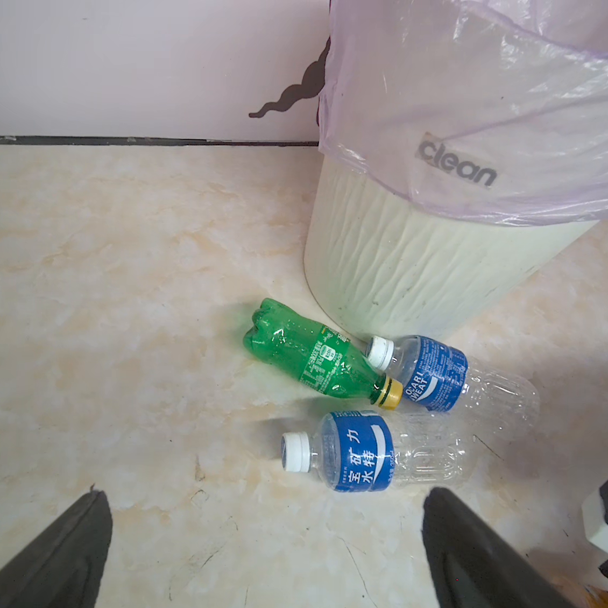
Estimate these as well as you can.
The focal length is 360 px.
If the image were mirrored left-to-right, which side would the green bottle at (295, 343) be on relative to the yellow cap at (388, 401), left or right?
=> Right
Which way does the yellow cap at (388, 401) slide in the picture if it's pulled toward the green bottle at (295, 343), right or left?
=> Left
I want a half-size crop that excludes the part of the round cream-white ribbed plastic bin at (405, 271). Which half do I discard, right or left?
=> Right
